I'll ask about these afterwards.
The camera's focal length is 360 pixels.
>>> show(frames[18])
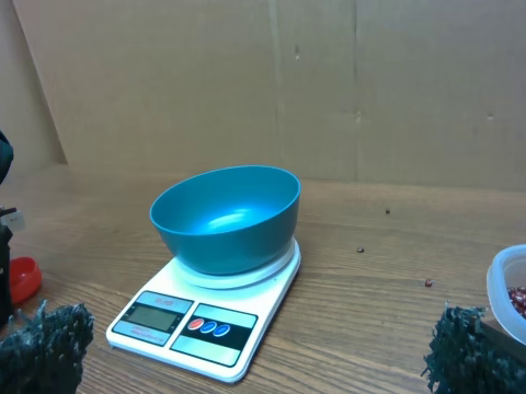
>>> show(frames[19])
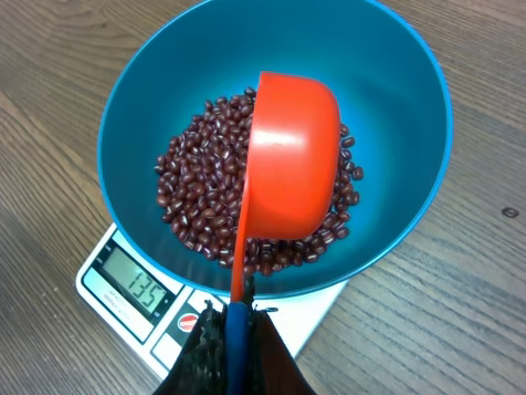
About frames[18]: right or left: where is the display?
left
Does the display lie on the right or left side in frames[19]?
left
